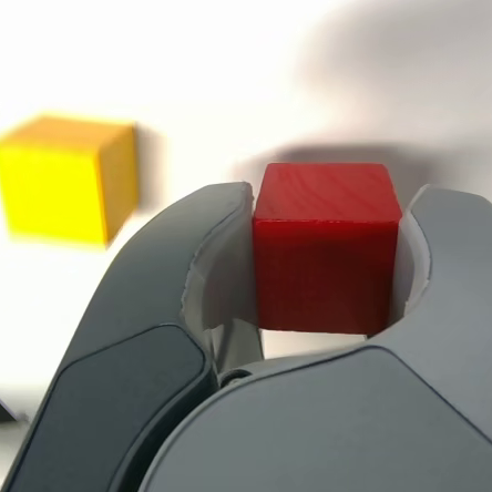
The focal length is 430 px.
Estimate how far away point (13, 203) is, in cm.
16.1
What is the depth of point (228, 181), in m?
0.19
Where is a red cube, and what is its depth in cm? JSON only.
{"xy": [325, 244], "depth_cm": 11.2}
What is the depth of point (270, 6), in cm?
15.4
